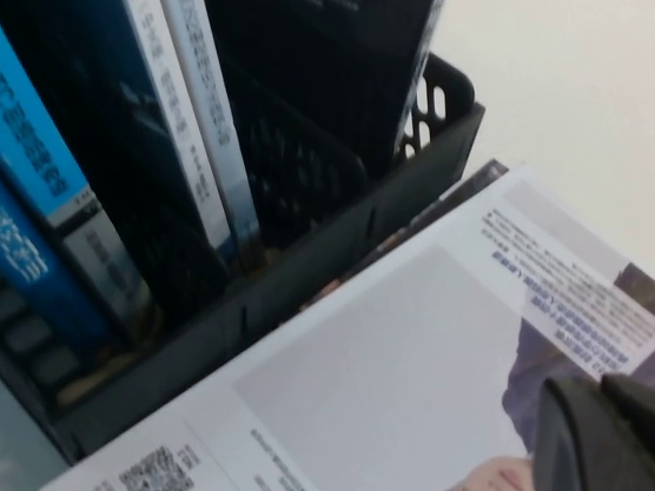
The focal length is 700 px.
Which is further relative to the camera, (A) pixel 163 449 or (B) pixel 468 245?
(B) pixel 468 245

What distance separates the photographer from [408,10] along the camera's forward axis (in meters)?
0.317

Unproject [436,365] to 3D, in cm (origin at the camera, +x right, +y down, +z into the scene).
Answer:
(5.0, 5.5, 32.6)

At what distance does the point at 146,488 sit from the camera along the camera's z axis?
0.922 ft

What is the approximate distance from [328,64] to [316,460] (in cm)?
19.6

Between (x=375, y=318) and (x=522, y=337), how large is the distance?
0.231ft

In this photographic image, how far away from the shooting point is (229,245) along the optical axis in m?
0.350

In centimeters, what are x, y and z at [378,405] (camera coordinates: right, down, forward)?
(2.3, 7.1, 31.2)

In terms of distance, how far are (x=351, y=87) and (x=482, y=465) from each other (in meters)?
0.193

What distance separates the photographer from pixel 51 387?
0.260 metres

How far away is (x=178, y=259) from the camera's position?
0.323 metres

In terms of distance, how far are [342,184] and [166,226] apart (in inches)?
3.42

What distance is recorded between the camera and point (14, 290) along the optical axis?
0.279 metres

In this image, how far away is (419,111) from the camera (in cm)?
38.6

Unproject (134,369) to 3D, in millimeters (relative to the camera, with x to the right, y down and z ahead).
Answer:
(-72, 46, 265)

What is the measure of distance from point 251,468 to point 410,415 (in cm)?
7.2

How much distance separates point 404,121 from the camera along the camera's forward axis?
1.199 ft

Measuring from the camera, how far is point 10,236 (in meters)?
0.253

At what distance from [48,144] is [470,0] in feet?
1.435

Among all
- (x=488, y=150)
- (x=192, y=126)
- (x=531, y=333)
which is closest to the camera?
(x=192, y=126)

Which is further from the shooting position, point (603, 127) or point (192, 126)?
point (603, 127)

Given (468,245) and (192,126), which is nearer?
(192,126)

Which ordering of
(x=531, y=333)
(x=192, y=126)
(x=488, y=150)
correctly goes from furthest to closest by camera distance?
(x=488, y=150)
(x=531, y=333)
(x=192, y=126)
